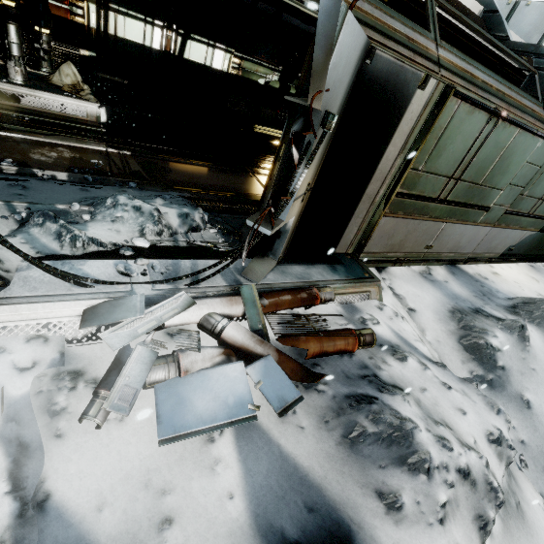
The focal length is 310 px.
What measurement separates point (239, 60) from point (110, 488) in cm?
1166

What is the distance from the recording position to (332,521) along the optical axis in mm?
2313

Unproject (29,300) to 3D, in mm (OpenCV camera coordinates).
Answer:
(-2111, 249, 2694)

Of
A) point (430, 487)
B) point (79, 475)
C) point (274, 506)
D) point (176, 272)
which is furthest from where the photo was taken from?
point (176, 272)

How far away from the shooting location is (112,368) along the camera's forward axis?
249 cm

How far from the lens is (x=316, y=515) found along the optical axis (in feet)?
7.66

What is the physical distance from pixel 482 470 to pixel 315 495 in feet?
4.91

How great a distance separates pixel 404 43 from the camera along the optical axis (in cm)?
379

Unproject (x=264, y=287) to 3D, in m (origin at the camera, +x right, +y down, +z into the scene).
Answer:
(-0.10, 0.20, 3.90)

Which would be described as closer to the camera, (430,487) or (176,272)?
(430,487)

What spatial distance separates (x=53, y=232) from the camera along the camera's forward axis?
130 inches

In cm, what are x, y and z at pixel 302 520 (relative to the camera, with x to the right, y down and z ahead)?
(22, 186, 230)

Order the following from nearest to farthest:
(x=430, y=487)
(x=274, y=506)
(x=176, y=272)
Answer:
(x=274, y=506) < (x=430, y=487) < (x=176, y=272)

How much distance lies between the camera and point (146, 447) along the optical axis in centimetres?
242

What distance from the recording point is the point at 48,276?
9.72 ft

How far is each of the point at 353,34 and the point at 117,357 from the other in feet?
10.7

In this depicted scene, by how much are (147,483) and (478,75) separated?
653 centimetres

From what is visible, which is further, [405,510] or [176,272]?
[176,272]

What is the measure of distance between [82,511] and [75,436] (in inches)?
19.3

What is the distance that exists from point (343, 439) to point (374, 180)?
351cm

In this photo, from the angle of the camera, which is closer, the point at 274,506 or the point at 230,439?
the point at 274,506

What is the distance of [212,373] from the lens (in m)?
2.75

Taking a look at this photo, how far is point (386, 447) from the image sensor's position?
268 centimetres
